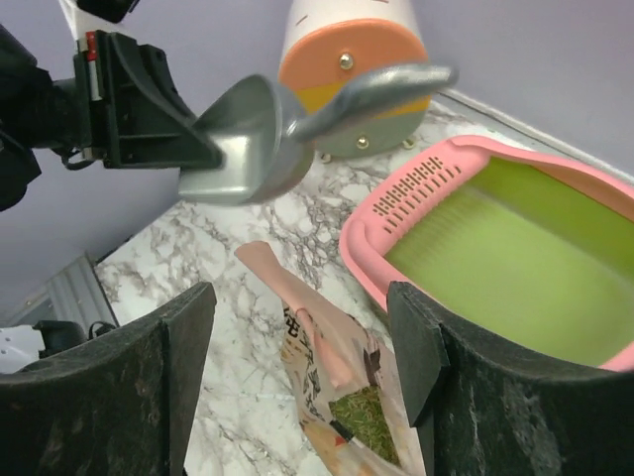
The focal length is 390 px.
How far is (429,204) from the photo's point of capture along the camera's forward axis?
1.733 feet

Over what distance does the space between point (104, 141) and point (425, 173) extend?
0.397 m

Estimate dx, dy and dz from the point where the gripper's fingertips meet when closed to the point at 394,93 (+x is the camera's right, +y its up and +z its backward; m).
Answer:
(0.037, 0.077, -0.006)

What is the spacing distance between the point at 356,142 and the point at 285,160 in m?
0.470

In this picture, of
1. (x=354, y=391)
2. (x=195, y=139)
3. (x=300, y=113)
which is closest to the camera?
(x=300, y=113)

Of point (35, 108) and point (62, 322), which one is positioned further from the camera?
point (62, 322)

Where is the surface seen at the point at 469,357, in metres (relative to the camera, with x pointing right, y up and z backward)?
(0.030, -0.024, -0.078)

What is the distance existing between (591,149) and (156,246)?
0.758m

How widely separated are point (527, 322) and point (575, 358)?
62 millimetres

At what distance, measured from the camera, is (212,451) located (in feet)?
1.680

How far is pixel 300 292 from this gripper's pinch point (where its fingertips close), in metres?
0.154

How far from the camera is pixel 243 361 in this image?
1.863 feet

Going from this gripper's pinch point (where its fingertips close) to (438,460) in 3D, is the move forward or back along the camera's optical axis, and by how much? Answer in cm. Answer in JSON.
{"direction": "back", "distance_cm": 5.6}

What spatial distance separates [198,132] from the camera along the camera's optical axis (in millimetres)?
294

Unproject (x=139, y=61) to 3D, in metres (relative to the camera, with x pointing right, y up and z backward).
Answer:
(-0.138, 0.137, -0.297)

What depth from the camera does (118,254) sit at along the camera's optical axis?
75.2 cm

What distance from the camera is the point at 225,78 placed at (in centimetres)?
73.1

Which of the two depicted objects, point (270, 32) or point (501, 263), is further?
point (270, 32)

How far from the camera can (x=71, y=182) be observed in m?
0.679

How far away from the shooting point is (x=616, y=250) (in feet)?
1.571

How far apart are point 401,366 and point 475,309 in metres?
0.431

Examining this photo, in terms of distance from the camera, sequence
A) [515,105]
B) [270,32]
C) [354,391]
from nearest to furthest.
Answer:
[354,391] → [515,105] → [270,32]

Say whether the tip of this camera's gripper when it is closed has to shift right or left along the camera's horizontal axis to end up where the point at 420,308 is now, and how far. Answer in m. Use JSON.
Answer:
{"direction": "right", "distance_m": 0.036}

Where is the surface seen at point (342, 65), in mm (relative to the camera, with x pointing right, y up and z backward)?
(33, 241, -539)

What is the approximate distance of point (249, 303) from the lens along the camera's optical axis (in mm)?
616

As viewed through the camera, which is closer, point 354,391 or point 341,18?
point 354,391

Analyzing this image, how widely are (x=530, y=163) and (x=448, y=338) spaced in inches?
18.27
